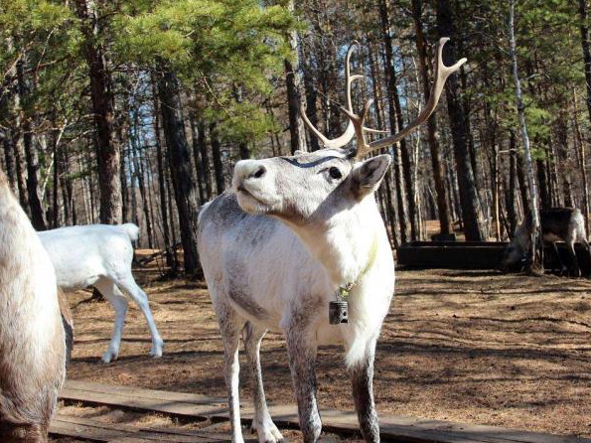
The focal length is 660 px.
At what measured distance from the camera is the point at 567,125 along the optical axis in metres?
23.6

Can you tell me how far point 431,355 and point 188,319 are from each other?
4.51 m

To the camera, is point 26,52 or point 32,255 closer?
point 32,255

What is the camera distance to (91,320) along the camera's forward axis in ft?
34.6

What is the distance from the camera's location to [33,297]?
1.40 metres

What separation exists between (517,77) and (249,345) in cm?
1009

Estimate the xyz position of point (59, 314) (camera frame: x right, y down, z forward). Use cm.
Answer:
(-55, 22, 151)

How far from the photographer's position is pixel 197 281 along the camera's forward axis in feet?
46.5

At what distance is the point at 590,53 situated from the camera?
15997 millimetres

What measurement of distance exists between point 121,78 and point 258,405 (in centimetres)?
1196

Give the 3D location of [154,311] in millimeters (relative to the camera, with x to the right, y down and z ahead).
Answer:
(-2344, 1493, 10853)

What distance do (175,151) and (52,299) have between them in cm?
1297

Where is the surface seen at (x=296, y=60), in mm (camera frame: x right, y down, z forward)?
(15, -2665, 10818)

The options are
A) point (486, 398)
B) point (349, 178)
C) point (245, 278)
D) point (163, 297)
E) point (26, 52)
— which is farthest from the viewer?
point (163, 297)

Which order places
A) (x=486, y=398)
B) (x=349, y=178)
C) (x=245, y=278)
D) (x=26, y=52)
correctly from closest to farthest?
(x=349, y=178), (x=245, y=278), (x=486, y=398), (x=26, y=52)

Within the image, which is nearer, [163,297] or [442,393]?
[442,393]

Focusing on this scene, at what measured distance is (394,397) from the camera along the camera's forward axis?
524cm

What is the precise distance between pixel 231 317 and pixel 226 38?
6.44 m

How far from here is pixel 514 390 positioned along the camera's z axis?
17.4ft

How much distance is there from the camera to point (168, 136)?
14.6 meters

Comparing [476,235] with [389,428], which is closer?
[389,428]

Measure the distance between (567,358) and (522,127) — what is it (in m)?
7.44

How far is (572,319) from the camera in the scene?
28.0 feet
